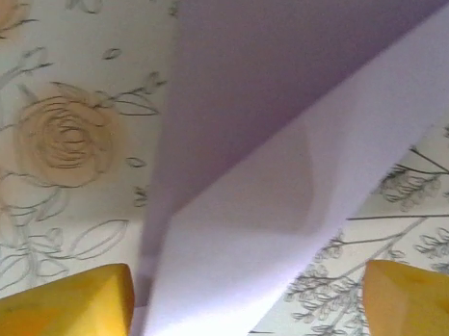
[request] Operator question: how far should I jog the arm left/right and up/down to center on the paper plane at (304, 90), in centimetres? Return JSON. Count left and down as positive.
[reply] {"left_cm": -1.5, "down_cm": -4.1}
[request] Checking: how far is the paper plane at (304, 90) from my camera right now, in centimetres? Return JSON.
[reply] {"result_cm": 10.0}
